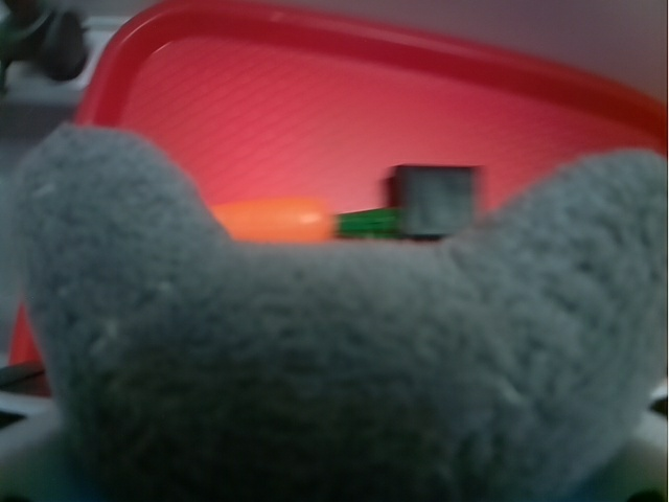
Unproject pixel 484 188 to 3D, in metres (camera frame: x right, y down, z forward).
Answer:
(0.099, -0.040, 0.203)

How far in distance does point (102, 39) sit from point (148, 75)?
0.180 ft

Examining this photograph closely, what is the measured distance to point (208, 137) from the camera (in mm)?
203

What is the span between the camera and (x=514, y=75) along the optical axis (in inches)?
8.20

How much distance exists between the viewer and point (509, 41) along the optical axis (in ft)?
0.68

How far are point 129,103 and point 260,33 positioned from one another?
9.3cm

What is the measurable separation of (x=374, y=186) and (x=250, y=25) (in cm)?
12.8

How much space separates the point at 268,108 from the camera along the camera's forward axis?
207mm

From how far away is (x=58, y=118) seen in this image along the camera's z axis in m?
0.21

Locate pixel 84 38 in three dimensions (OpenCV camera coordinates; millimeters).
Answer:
(-159, -148, 215)

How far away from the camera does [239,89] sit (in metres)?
0.21

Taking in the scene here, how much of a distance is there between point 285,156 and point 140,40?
121mm

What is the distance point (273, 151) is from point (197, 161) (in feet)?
0.15

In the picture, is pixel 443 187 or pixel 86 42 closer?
pixel 443 187

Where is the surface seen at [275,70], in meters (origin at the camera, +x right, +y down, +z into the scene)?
(-0.026, -0.116, 0.211)

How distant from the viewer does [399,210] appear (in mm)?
175

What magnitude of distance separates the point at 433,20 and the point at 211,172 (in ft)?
0.55

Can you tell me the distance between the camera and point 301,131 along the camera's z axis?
0.20m

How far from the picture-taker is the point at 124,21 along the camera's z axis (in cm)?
22.1
